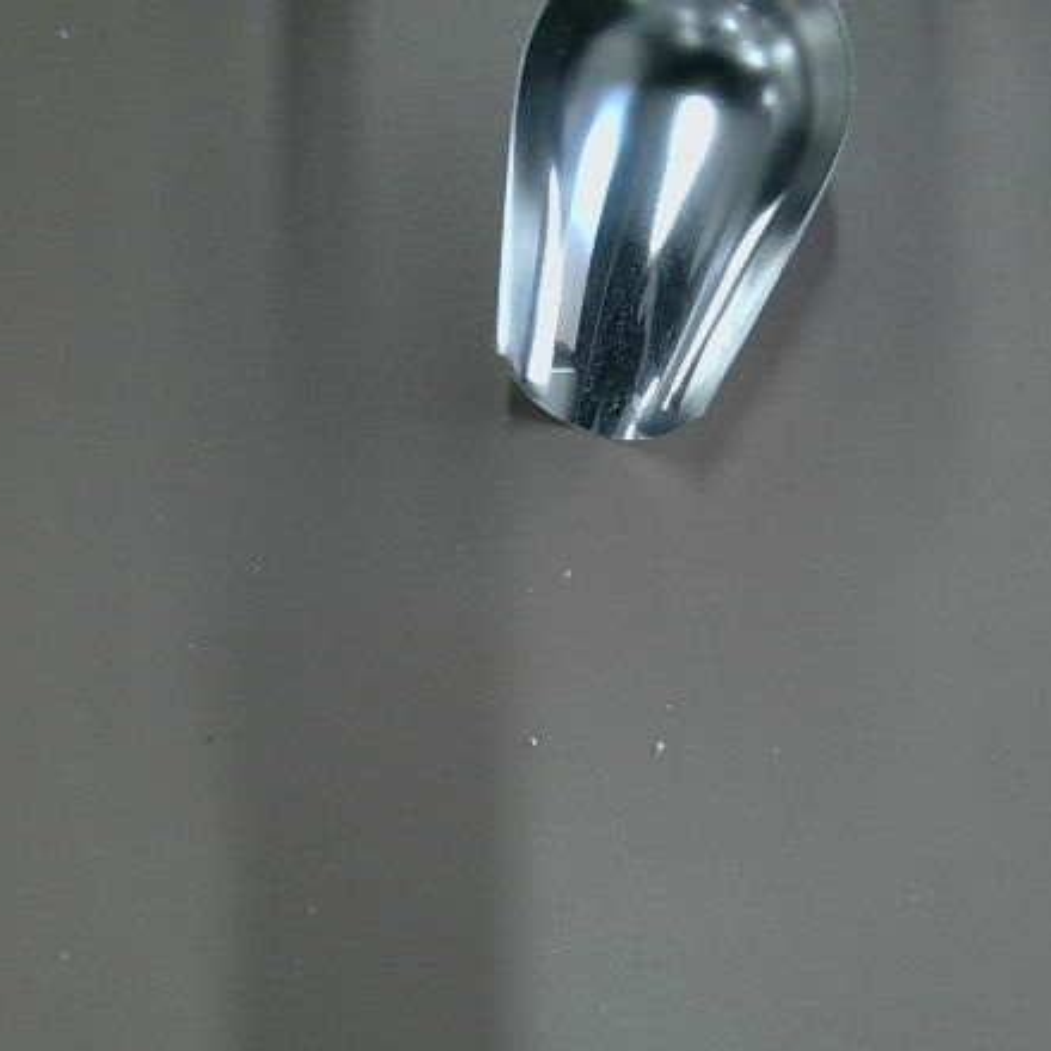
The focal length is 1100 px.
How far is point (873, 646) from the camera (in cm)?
35.4
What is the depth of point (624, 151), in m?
0.333
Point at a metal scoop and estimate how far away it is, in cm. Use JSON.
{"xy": [667, 206], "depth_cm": 33.4}
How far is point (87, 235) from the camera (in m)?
0.366
